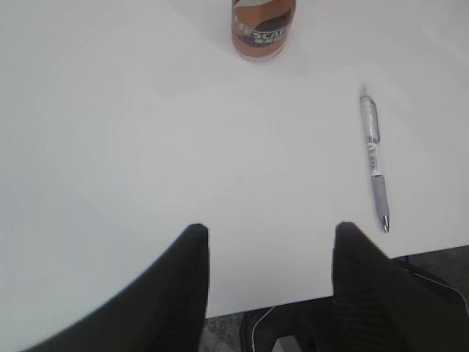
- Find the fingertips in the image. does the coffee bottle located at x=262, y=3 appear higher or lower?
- Higher.
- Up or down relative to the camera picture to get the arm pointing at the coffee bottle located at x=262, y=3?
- Up.
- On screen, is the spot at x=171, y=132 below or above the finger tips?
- Above.
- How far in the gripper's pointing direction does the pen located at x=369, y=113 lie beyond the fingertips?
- 30.1 centimetres.
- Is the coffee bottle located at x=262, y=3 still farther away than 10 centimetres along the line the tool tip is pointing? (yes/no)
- Yes.
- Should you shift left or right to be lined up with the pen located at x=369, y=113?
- Right.
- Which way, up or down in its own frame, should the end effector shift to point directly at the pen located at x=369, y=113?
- Down.
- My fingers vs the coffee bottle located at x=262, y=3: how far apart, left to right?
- 0.5 centimetres left.
